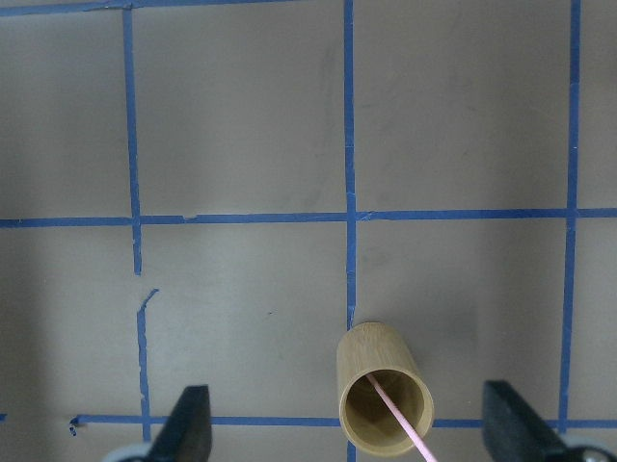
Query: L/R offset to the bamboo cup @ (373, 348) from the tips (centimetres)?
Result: Right by 5 cm
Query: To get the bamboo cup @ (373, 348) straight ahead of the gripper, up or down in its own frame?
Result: Down
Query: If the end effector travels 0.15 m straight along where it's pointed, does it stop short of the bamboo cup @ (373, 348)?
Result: Yes
